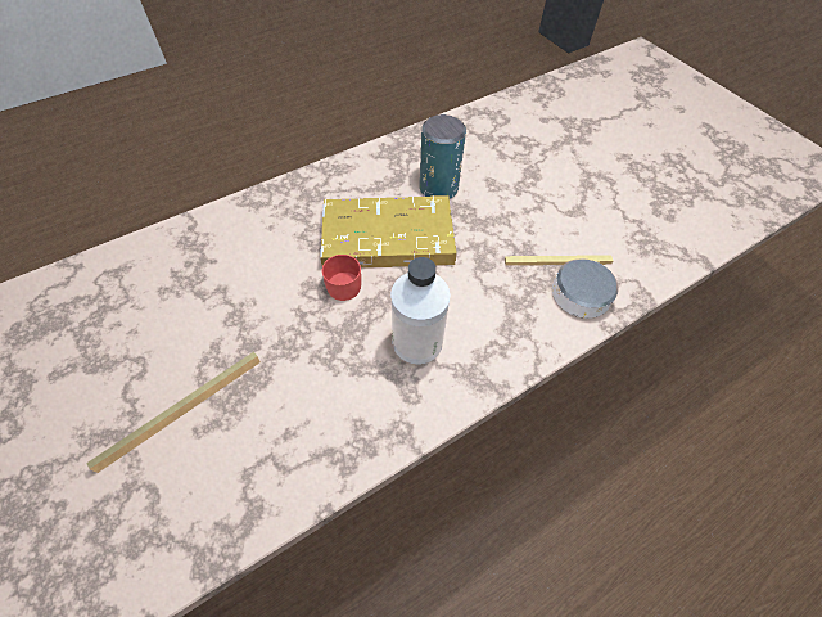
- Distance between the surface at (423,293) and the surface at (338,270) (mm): 218
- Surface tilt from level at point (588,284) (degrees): 0
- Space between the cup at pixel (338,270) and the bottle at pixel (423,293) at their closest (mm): 78
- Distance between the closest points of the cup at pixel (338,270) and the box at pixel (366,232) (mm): 6
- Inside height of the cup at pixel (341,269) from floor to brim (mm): 38
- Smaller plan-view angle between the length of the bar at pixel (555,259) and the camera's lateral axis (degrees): 2
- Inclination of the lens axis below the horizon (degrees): 57
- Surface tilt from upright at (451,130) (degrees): 89
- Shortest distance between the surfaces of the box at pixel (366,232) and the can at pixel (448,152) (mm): 13
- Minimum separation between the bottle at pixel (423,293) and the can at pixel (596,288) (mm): 174
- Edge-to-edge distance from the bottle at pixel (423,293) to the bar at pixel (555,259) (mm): 153
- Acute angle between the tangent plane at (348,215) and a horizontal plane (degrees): 0
